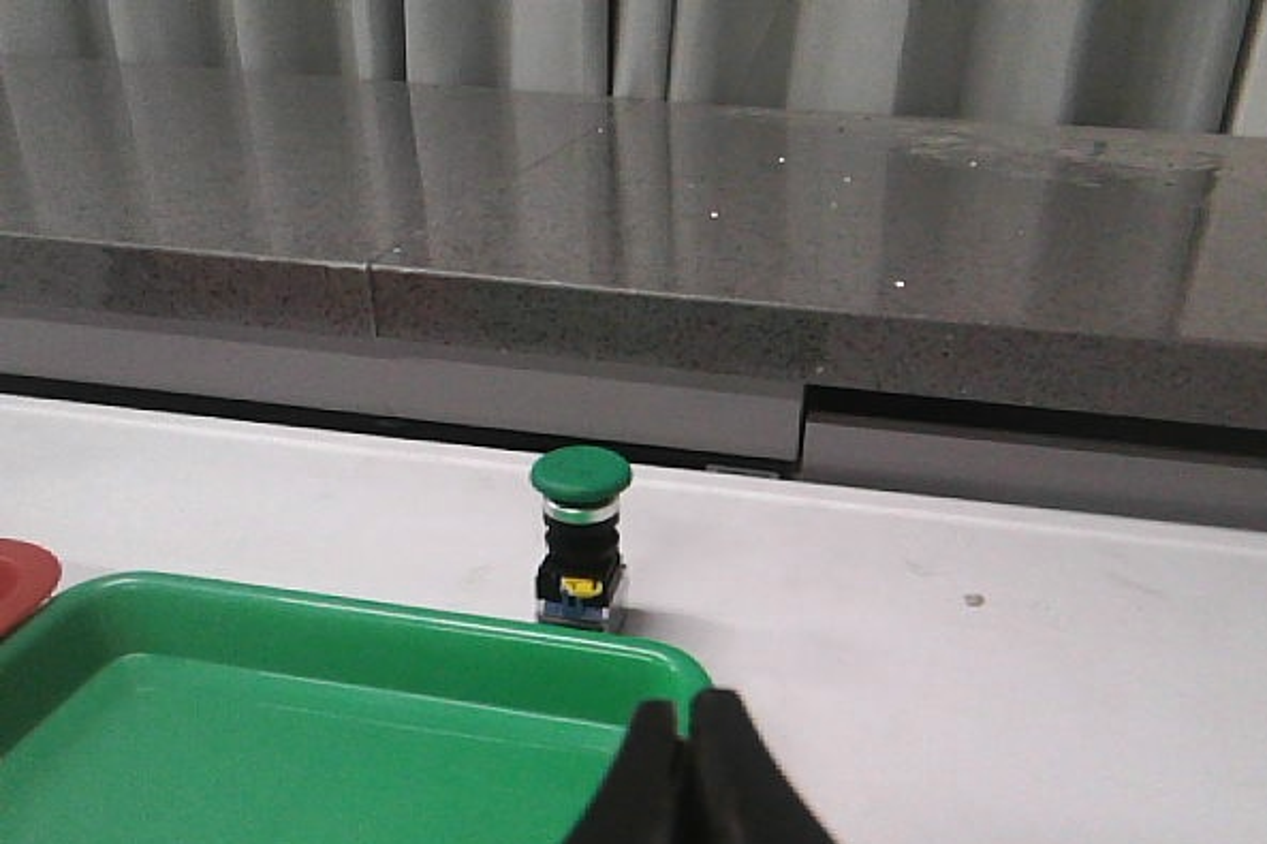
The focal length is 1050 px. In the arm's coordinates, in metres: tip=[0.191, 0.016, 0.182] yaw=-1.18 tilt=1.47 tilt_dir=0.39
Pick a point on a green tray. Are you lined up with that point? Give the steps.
Green tray: at (278, 800)
Spot straight below the gripper: below the picture
Gap right in the picture ≈ -0.128 m
Gap up in the picture ≈ 0.173 m
Picture right, in the arm's axes = (cos(yaw), sin(yaw)) = (cos(-1.18), sin(-1.18)) = (0.381, -0.925)
Picture up, in the arm's axes = (-sin(yaw), cos(yaw)) = (0.925, 0.381)
Move = gap right * picture right + gap up * picture up = -0.128 * (0.381, -0.925) + 0.173 * (0.925, 0.381) = (0.111, 0.184) m
Target = tip + move = (0.191, 0.016) + (0.111, 0.184) = (0.302, 0.200) m
Length of the move = sqrt(0.111^2 + 0.184^2) = 0.215 m
Lined up (within 0.02 m)? 0.215 >= 0.02, so no
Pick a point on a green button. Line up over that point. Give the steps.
Green button: at (582, 475)
Spot straight below the gripper: below the picture
Gap right in the picture ≈ -0.038 m
Gap up in the picture ≈ 0.263 m
Picture right, in the arm's axes = (cos(yaw), sin(yaw)) = (cos(-1.18), sin(-1.18)) = (0.381, -0.925)
Picture up, in the arm's axes = (-sin(yaw), cos(yaw)) = (0.925, 0.381)
Move = gap right * picture right + gap up * picture up = -0.038 * (0.381, -0.925) + 0.263 * (0.925, 0.381) = (0.229, 0.135) m
Target = tip + move = (0.191, 0.016) + (0.229, 0.135) = (0.420, 0.151) m
Length of the move = sqrt(0.229^2 + 0.135^2) = 0.266 m
Lined up before moving (within 0.02 m)? 0.266 >= 0.02, so no
